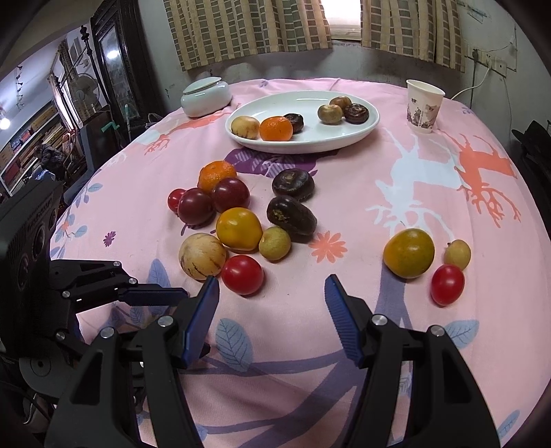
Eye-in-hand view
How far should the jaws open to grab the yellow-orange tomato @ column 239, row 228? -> around 41 mm
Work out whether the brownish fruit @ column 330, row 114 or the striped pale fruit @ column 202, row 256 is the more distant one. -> the brownish fruit
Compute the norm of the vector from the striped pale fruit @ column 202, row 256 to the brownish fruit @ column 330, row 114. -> around 284 mm
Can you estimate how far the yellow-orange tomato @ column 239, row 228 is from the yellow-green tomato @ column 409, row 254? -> around 135 mm
